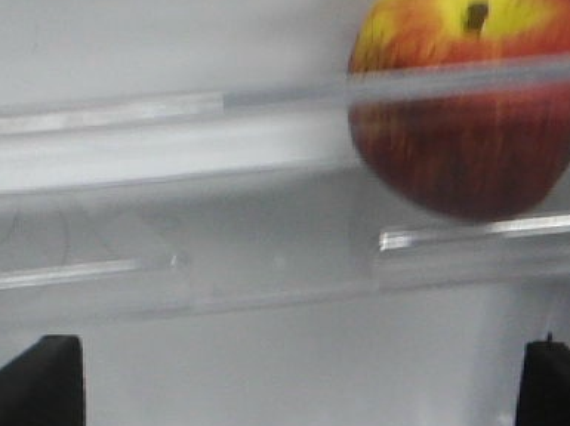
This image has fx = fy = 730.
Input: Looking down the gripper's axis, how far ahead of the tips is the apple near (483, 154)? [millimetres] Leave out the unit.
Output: 96
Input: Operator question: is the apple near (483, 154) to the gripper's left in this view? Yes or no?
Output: No
